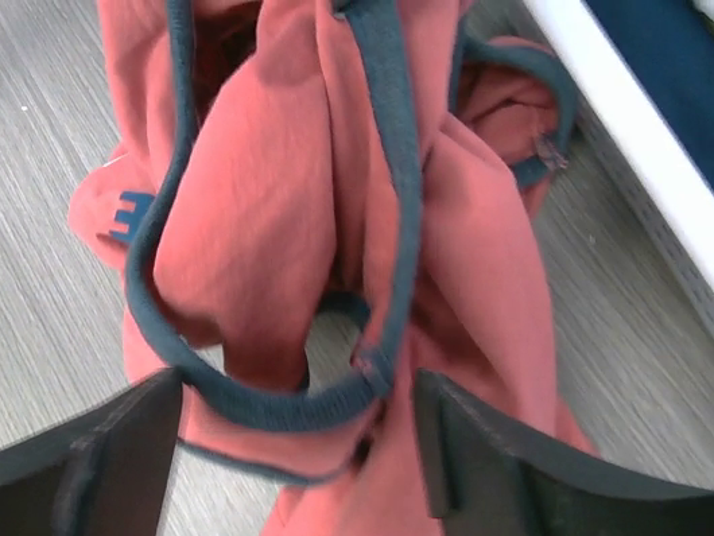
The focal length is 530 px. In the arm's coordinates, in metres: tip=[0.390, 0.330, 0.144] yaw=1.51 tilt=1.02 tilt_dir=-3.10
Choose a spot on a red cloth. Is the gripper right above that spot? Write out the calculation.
Red cloth: at (284, 216)
Spot straight below the gripper: (299, 386)
Offset right in the picture ~ -0.001 m
Offset up in the picture ~ 0.044 m
Picture right, in the arm's axes = (cos(yaw), sin(yaw)) = (cos(1.51), sin(1.51)) = (0.061, 0.998)
Picture up, in the arm's axes = (-sin(yaw), cos(yaw)) = (-0.998, 0.061)
Move = offset right * picture right + offset up * picture up = -0.001 * (0.061, 0.998) + 0.044 * (-0.998, 0.061) = (-0.044, 0.002) m
Target = tip + move = (0.390, 0.330) + (-0.044, 0.002) = (0.346, 0.332) m
Length of the move = sqrt((-0.044)**2 + 0.002**2) = 0.044 m
Lined up (within 0.02 m)? 0.044 >= 0.02, so no
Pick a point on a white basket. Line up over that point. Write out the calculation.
White basket: at (637, 148)
Spot straight below the gripper: (299, 386)
Offset right in the picture ~ 0.100 m
Offset up in the picture ~ 0.070 m
Picture right, in the arm's axes = (cos(yaw), sin(yaw)) = (cos(1.51), sin(1.51)) = (0.061, 0.998)
Picture up, in the arm's axes = (-sin(yaw), cos(yaw)) = (-0.998, 0.061)
Move = offset right * picture right + offset up * picture up = 0.100 * (0.061, 0.998) + 0.070 * (-0.998, 0.061) = (-0.064, 0.104) m
Target = tip + move = (0.390, 0.330) + (-0.064, 0.104) = (0.326, 0.434) m
Length of the move = sqrt((-0.064)**2 + 0.104**2) = 0.122 m
Already lined up (within 0.02 m)? 0.122 >= 0.02, so no
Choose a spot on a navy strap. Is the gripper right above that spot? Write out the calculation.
Navy strap: at (375, 20)
Spot straight below the gripper: (299, 386)
Offset right in the picture ~ 0.024 m
Offset up in the picture ~ 0.087 m
Picture right, in the arm's axes = (cos(yaw), sin(yaw)) = (cos(1.51), sin(1.51)) = (0.061, 0.998)
Picture up, in the arm's axes = (-sin(yaw), cos(yaw)) = (-0.998, 0.061)
Move = offset right * picture right + offset up * picture up = 0.024 * (0.061, 0.998) + 0.087 * (-0.998, 0.061) = (-0.085, 0.029) m
Target = tip + move = (0.390, 0.330) + (-0.085, 0.029) = (0.305, 0.359) m
Length of the move = sqrt((-0.085)**2 + 0.029**2) = 0.090 m
Lined up (within 0.02 m)? 0.090 >= 0.02, so no
